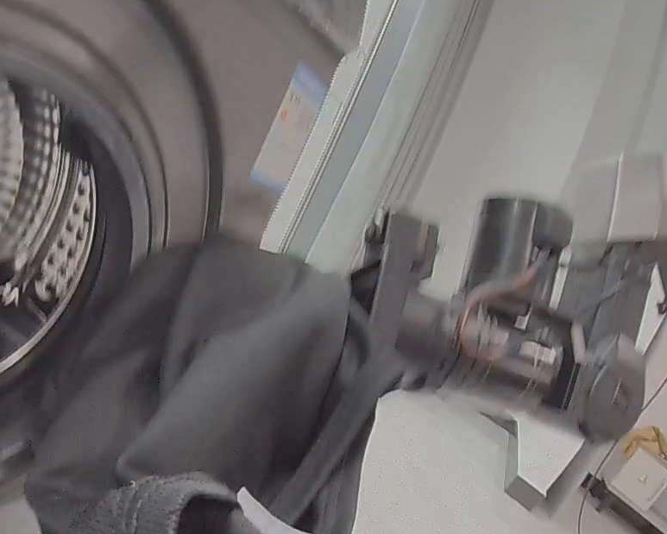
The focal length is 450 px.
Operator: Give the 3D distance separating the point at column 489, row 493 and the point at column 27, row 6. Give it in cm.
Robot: About 190.4cm.
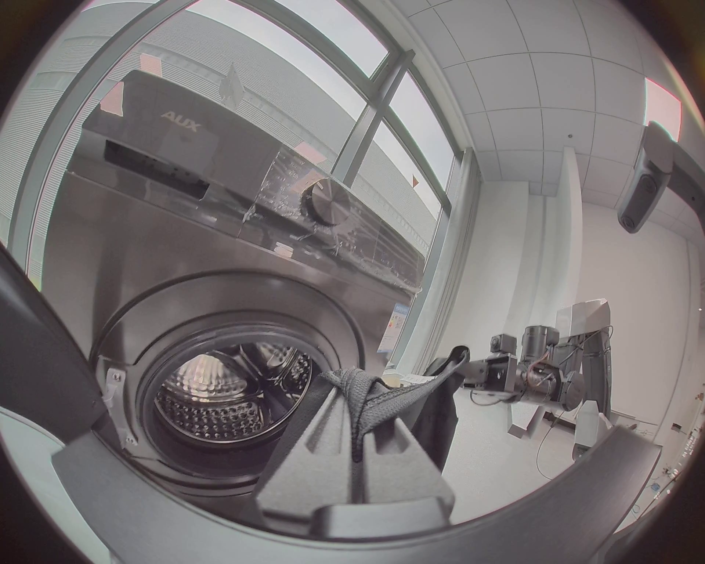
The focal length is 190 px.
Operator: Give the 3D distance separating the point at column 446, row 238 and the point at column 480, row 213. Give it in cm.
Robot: About 100.5cm.
